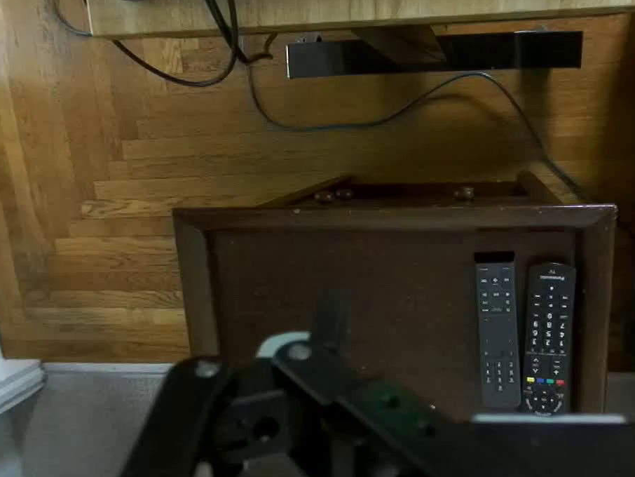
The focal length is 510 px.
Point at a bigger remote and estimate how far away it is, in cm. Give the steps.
Location: (551, 276)
Endpoints: (526, 338), (572, 340)
Size in the image = sqrt((572 - 526)**2 + (340 - 338)**2) = 46 px
True size ~ 4.9 cm
Depth = focal length * true size / size in the image = 510 * 4.9 / 46 = 54.3 cm
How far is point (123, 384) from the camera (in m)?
1.549
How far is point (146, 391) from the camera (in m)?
1.537
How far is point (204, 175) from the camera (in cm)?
133.8
